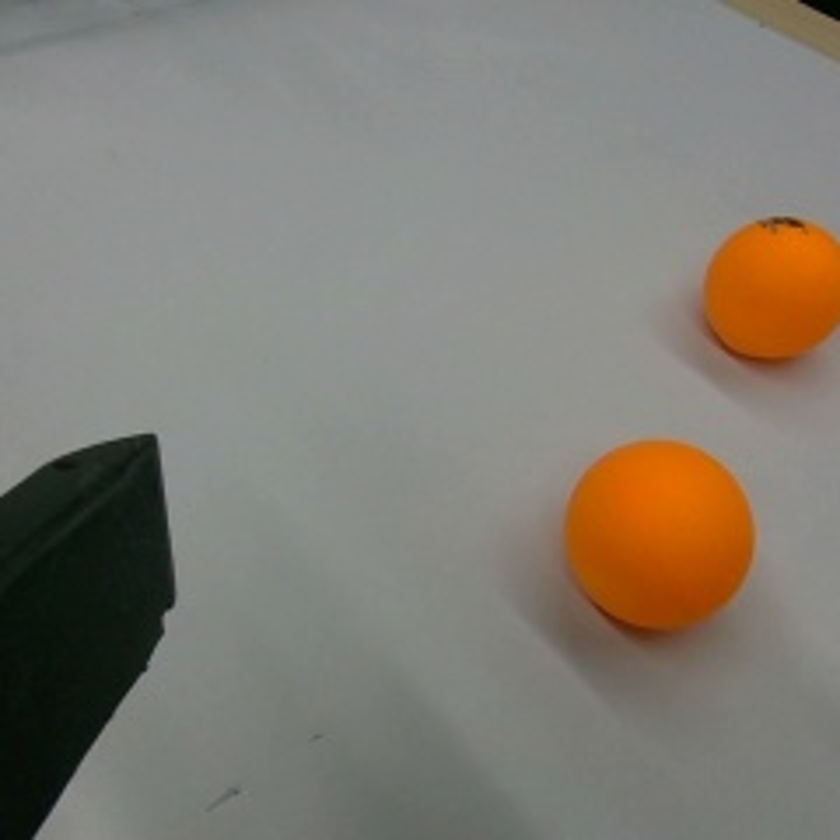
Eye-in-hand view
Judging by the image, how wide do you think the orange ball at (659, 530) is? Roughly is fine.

0.04 metres

